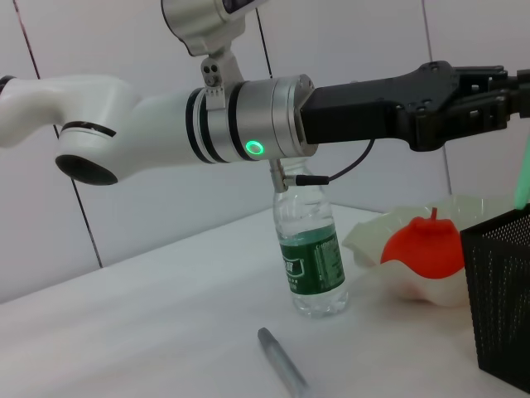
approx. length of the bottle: 5.3 inches
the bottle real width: 2.2 inches
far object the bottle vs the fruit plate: The fruit plate
